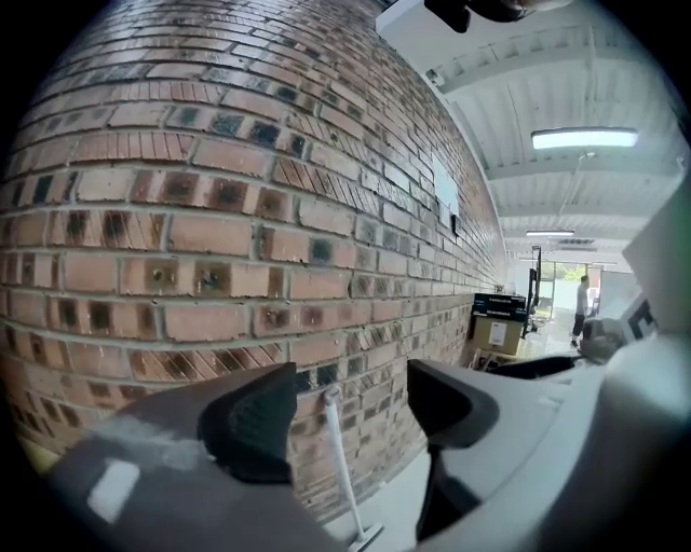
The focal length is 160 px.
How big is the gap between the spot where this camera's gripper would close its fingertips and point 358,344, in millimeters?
243

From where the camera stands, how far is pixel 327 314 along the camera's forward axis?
288mm

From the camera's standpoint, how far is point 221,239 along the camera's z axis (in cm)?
18.0

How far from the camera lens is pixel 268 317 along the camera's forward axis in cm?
22.4

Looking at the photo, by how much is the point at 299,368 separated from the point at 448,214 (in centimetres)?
76.4

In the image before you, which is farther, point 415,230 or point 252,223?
point 415,230

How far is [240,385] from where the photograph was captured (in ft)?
0.17

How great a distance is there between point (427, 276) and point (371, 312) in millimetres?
266

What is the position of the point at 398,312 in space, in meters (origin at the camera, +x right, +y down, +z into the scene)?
(0.132, 0.084, 0.421)

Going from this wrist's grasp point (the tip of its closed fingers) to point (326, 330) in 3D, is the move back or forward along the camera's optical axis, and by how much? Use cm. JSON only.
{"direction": "forward", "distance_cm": 17.8}

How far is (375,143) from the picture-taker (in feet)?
1.11

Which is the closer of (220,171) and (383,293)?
(220,171)

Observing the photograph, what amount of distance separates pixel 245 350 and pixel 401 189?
0.50m

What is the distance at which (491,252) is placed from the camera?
5.130ft

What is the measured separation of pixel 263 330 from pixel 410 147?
652 millimetres

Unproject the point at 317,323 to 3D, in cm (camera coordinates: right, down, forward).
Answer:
(-5.5, 7.6, 27.6)

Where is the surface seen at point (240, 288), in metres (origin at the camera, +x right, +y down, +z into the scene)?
(-0.149, 0.011, 0.199)

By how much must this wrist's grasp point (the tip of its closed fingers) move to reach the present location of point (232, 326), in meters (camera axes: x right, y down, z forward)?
(-0.169, 0.010, 0.083)

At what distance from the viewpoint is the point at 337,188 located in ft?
0.93

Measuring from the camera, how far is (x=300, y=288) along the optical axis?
0.833ft

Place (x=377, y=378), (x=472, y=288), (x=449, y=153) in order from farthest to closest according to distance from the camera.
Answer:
(x=472, y=288) → (x=449, y=153) → (x=377, y=378)

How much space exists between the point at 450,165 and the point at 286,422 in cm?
106.6

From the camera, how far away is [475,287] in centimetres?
100.7

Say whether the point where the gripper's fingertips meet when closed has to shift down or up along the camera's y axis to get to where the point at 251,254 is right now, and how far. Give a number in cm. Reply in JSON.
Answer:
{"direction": "up", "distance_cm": 8.9}

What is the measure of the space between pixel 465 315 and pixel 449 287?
0.41 metres

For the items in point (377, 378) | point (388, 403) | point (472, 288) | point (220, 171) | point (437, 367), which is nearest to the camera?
point (437, 367)

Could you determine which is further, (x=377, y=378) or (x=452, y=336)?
(x=452, y=336)
